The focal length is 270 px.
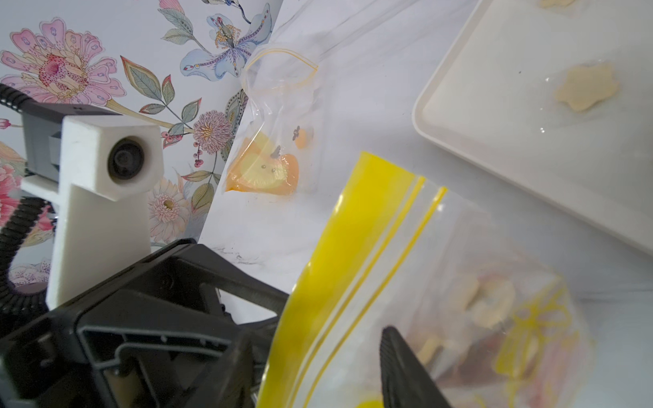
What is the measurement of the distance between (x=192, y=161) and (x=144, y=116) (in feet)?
0.40

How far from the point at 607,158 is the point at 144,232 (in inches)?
11.37

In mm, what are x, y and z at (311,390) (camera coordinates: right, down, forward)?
(-6, 63, 98)

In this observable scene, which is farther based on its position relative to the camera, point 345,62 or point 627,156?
point 345,62

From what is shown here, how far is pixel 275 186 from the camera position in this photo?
38.3cm

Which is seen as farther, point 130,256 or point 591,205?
point 591,205

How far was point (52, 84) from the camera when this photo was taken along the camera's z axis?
402mm

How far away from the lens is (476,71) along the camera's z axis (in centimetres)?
25.4

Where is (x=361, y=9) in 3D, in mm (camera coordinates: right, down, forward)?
(50, -262, 386)

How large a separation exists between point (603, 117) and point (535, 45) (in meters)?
0.08

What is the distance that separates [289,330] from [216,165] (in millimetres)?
593

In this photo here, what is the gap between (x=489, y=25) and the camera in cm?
25.4

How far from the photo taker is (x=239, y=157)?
15.34 inches

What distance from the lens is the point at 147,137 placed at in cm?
11.8

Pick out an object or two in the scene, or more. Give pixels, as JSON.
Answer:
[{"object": "empty bag", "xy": [275, 105]}]

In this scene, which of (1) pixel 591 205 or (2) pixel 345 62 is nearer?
(1) pixel 591 205

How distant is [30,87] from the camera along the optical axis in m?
0.39

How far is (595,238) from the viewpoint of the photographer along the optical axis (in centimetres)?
18.6
